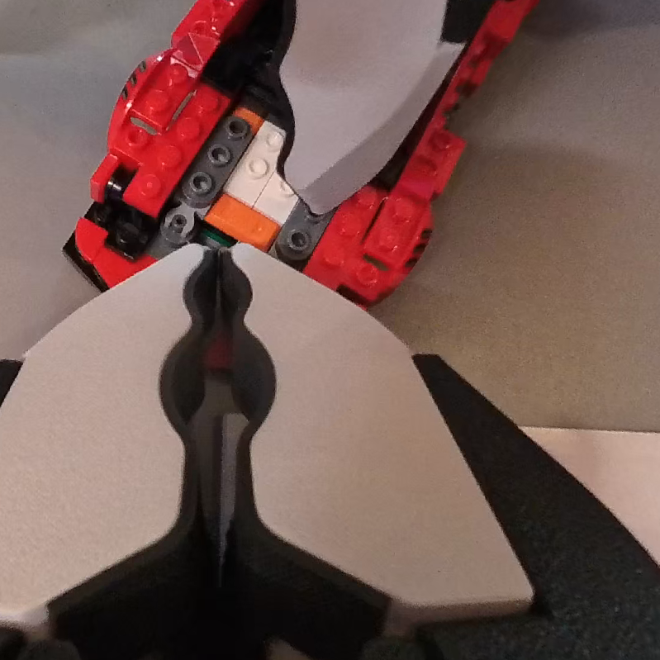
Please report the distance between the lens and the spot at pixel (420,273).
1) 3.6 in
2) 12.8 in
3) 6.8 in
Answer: 3
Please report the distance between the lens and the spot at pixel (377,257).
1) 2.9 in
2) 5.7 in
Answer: 2
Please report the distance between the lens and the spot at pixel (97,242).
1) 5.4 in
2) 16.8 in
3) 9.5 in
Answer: 1
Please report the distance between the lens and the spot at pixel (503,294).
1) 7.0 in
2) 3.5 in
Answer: 1
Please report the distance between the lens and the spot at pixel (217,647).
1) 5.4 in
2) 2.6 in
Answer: 1
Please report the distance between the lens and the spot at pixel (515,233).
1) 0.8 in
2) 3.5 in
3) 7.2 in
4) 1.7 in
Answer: 3
